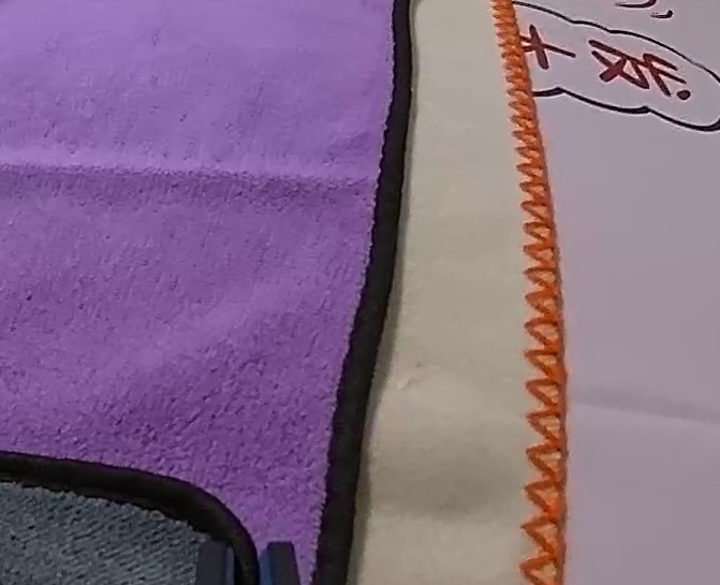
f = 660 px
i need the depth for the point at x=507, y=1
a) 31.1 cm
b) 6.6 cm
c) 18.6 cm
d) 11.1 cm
a) 31.1 cm
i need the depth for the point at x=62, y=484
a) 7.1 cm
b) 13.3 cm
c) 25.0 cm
b) 13.3 cm
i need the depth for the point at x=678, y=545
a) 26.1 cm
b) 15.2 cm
b) 15.2 cm
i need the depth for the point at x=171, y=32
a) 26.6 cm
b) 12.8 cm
a) 26.6 cm
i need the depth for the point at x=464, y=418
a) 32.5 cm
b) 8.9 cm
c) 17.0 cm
c) 17.0 cm
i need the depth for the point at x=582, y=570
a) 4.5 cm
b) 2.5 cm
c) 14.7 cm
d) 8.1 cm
c) 14.7 cm
